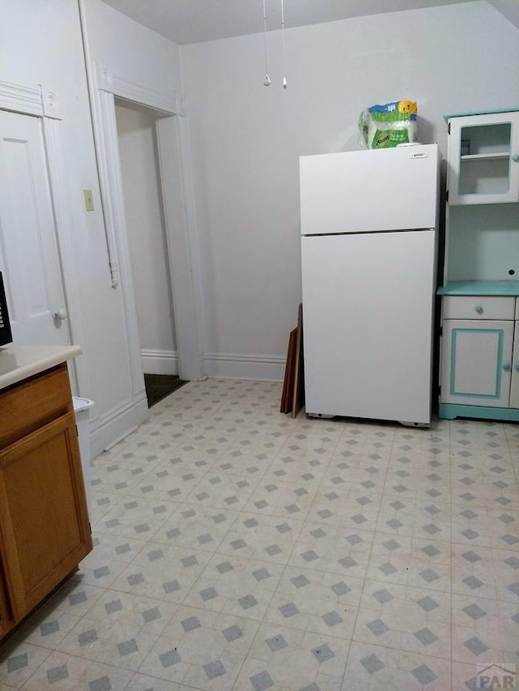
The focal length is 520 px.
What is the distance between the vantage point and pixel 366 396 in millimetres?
3139

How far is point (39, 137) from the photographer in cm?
250

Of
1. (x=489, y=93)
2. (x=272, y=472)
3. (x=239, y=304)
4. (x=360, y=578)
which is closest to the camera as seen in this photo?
(x=360, y=578)

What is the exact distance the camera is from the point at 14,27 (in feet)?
7.64

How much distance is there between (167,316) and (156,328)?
0.16 meters

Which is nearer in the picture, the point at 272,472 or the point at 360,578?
the point at 360,578

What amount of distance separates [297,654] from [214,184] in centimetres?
321

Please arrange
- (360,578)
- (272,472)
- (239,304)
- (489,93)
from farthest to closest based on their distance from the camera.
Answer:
(239,304) > (489,93) > (272,472) > (360,578)

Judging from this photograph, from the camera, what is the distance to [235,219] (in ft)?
12.9

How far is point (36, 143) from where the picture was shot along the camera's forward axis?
2.49 m

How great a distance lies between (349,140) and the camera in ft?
11.5

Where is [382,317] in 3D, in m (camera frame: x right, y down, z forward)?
(0.71, -0.16, 3.00)

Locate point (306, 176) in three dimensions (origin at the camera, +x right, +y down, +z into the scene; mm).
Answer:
(265, -965, 2961)

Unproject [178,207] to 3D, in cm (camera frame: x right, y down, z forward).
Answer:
(-61, -104, 391)

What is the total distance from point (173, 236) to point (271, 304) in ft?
3.00

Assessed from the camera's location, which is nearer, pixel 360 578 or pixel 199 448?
pixel 360 578

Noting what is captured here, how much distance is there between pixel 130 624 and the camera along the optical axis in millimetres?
1728

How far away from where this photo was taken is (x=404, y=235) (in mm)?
2857

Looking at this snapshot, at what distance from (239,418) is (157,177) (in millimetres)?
1994

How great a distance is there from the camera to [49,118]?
2547mm

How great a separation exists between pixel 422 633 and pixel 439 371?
180 cm

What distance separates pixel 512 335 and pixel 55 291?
2.51 metres

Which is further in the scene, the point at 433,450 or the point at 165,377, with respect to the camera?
the point at 165,377
